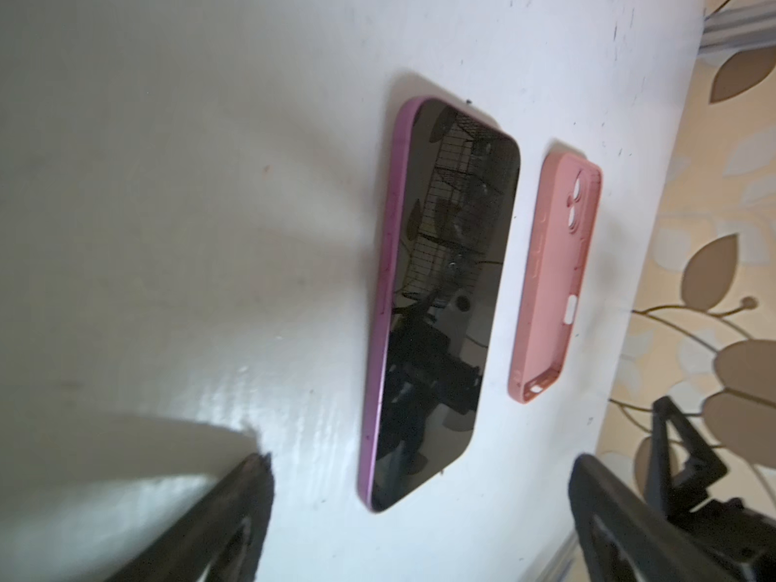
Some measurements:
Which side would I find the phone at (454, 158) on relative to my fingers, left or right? right
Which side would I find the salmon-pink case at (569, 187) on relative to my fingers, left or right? right
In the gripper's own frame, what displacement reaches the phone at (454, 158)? 0.012 m to the right, 0.072 m up, 0.071 m forward
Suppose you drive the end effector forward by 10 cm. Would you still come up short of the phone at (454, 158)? no
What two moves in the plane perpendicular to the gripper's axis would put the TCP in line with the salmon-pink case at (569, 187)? 0.097 m to the right, 0.044 m up
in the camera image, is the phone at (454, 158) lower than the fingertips no
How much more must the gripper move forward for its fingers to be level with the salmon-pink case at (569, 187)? 0.159 m
